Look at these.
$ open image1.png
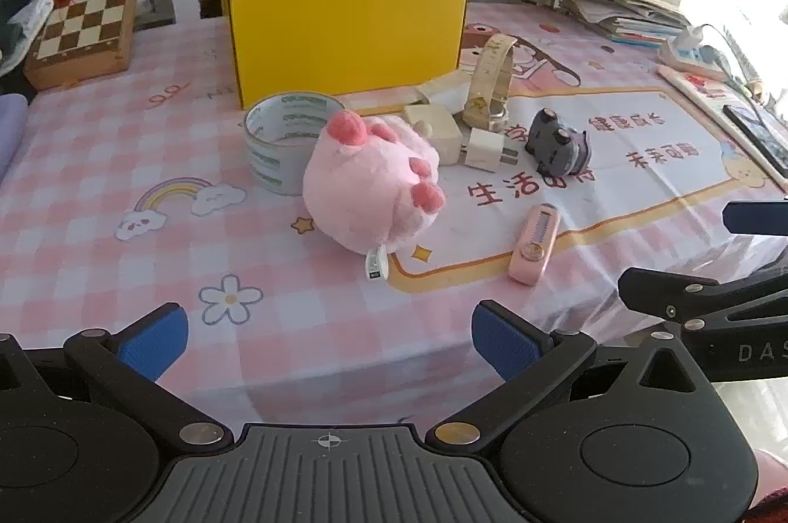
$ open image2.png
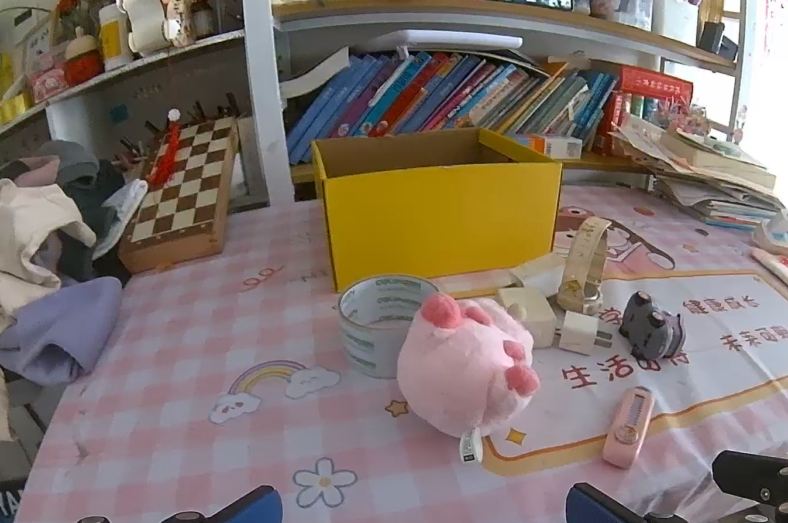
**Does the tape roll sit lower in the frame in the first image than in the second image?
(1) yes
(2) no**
(2) no

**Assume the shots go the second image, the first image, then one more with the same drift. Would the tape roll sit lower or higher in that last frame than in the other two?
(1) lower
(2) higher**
(2) higher

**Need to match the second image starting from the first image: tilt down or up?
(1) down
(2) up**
(2) up

